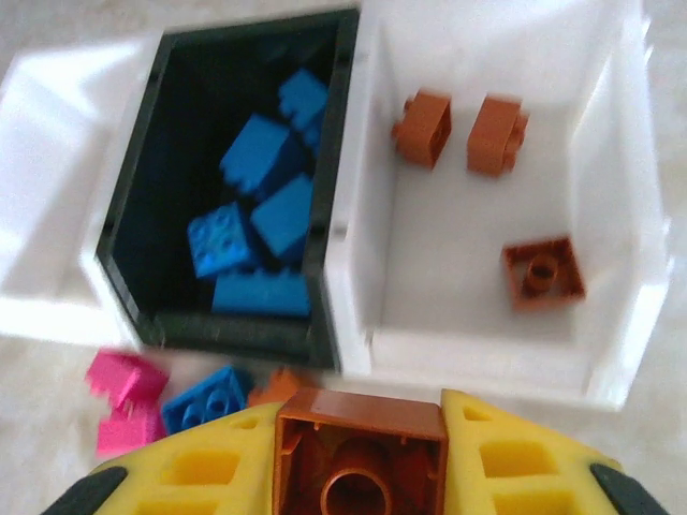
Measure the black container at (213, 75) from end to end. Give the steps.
True size: about 17.9 cm
Edge pixels: (215, 351), (233, 26)
Size in the image = sqrt((233 - 215)^2 + (351 - 26)^2) = 325 px
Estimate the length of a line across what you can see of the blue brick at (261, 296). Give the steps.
True size: about 2.5 cm
Edge pixels: (261, 270), (261, 313)
Size in the image = 313 - 270 = 43 px
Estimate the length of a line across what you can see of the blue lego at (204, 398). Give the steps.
True size: about 5.2 cm
Edge pixels: (163, 414), (251, 381)
Size in the image = sqrt((251 - 163)^2 + (414 - 381)^2) = 94 px
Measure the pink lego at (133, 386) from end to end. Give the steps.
True size: about 4.4 cm
Edge pixels: (92, 362), (157, 400)
Size in the image = sqrt((157 - 92)^2 + (400 - 362)^2) = 75 px
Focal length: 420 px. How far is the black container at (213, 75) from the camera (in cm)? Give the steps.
Depth = focal length * true size / size in the image = 420 * 17.9 / 325 = 23.1 cm
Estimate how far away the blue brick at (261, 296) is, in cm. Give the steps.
Depth = focal length * true size / size in the image = 420 * 2.5 / 43 = 24.4 cm
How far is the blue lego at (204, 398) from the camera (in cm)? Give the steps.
Depth = focal length * true size / size in the image = 420 * 5.2 / 94 = 23.2 cm
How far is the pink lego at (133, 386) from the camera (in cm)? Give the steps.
Depth = focal length * true size / size in the image = 420 * 4.4 / 75 = 24.6 cm
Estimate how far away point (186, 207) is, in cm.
25.7
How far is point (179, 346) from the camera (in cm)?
23.2
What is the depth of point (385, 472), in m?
0.075
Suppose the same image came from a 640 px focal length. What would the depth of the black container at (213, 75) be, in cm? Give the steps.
Depth = focal length * true size / size in the image = 640 * 17.9 / 325 = 35.2 cm
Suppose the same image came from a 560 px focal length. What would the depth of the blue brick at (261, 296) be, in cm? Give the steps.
Depth = focal length * true size / size in the image = 560 * 2.5 / 43 = 32.6 cm
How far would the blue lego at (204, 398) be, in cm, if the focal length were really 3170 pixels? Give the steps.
Depth = focal length * true size / size in the image = 3170 * 5.2 / 94 = 175.4 cm
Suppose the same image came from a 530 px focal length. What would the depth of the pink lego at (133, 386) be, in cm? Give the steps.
Depth = focal length * true size / size in the image = 530 * 4.4 / 75 = 31.1 cm
